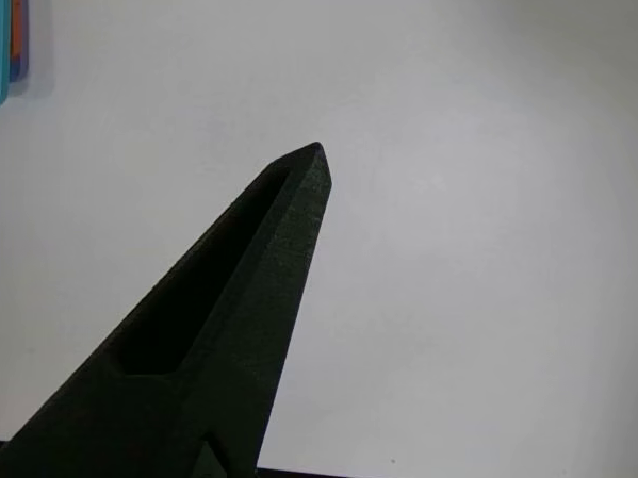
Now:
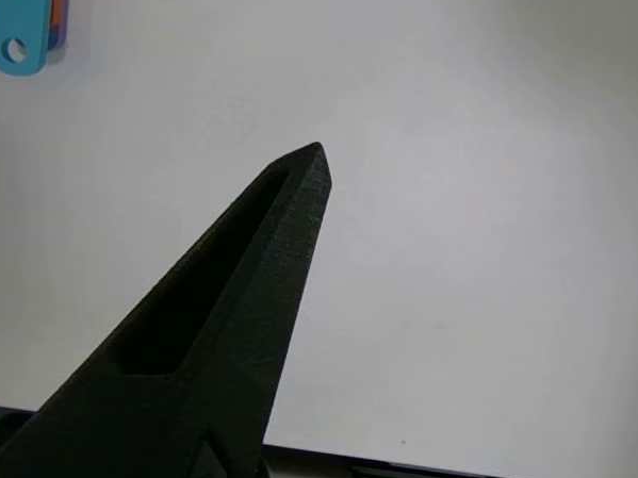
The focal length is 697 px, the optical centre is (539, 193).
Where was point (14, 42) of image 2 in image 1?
out of view
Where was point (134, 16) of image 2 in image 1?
[97, 44]
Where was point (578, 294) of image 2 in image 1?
[562, 308]
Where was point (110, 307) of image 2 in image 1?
[89, 337]
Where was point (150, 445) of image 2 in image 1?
on the gripper
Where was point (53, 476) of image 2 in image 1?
on the gripper
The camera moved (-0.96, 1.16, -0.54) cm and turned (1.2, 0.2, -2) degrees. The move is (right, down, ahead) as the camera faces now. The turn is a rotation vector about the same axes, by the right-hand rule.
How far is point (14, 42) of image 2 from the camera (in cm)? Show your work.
In image 1: out of view, so can't triangulate
Depth by eye: about 26.4 cm
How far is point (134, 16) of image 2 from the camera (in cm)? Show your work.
In image 1: (97, 44)
Lens distortion: small
Without the rotation = (97, 44) rotated by (-1.2, -0.2, 2) degrees = (101, 44)
Disparity in x = 101 - 134 = -33 px
Pixels from centre = 101 - 539 = -438 px
Depth = (focal length * move right - pixels from centre * move ahead) / disparity = (697 * (-0.96) - (-438) * (-0.54)) / (-33) = (-669.12 - 236.52) / (-33) = -905.64 / (-33) = 27.4 cm
